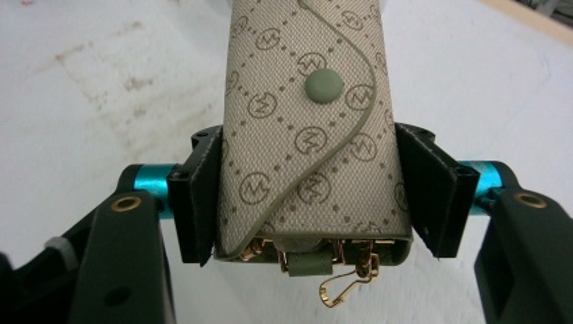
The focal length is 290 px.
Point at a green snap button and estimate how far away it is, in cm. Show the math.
Position in the image: (323, 84)
Edges: (304, 86), (342, 86)
Span in pixels = 342 - 304 = 38 px
Physical span ≈ 1.2 cm
Depth = focal length · physical span / span in pixels = 290 · 1.2 / 38 = 9.2 cm
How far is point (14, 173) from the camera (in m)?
0.18
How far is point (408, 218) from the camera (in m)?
0.09
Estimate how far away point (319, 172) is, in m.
0.09
